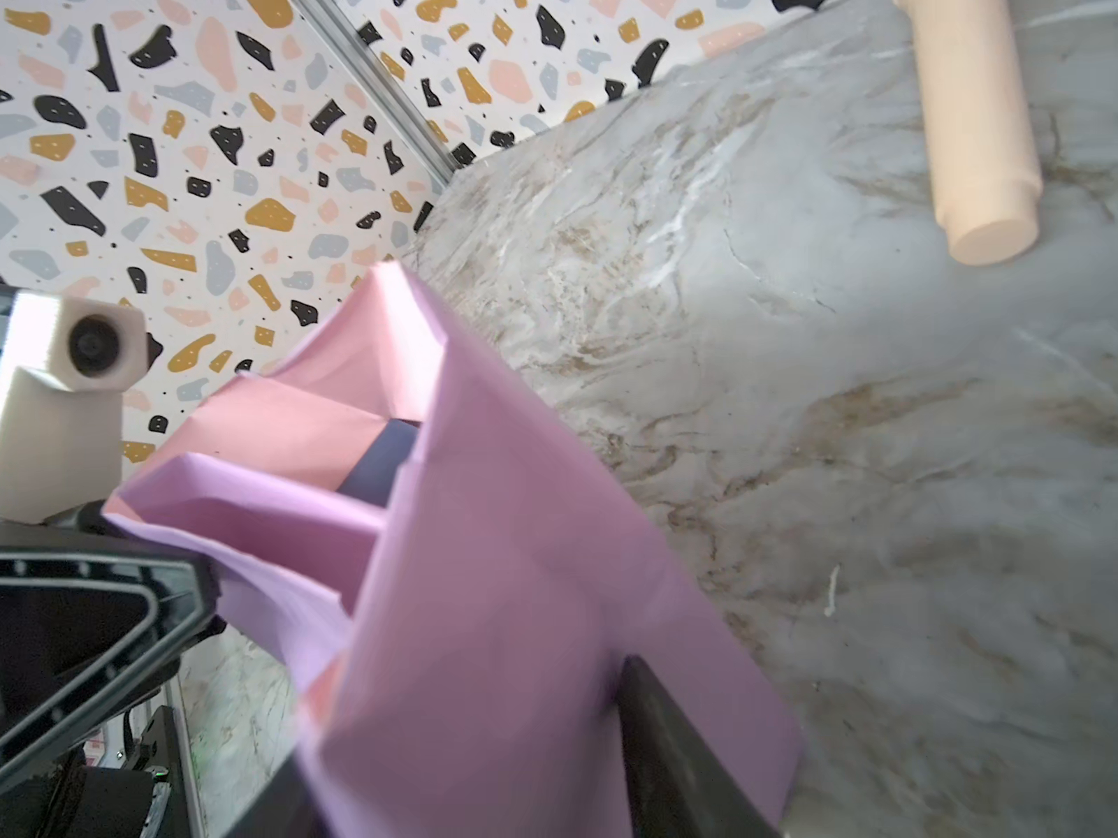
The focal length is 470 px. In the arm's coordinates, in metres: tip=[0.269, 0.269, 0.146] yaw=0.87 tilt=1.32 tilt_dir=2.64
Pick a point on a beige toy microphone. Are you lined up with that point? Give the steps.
Beige toy microphone: at (977, 123)
Spot straight below the gripper: (723, 779)
Error right in the picture ≈ 0.190 m
Error up in the picture ≈ 0.189 m
Picture right, in the arm's axes = (cos(yaw), sin(yaw)) = (cos(0.87), sin(0.87)) = (0.645, 0.764)
Picture up, in the arm's axes = (-sin(yaw), cos(yaw)) = (-0.764, 0.645)
Move = error right * picture right + error up * picture up = 0.190 * (0.645, 0.764) + 0.189 * (-0.764, 0.645) = (-0.022, 0.267) m
Goal = tip + move = (0.269, 0.269) + (-0.022, 0.267) = (0.247, 0.536) m
Length of the move = sqrt((-0.022)^2 + 0.267^2) = 0.268 m
Lined up (within 0.02 m)? 0.268 >= 0.02, so no
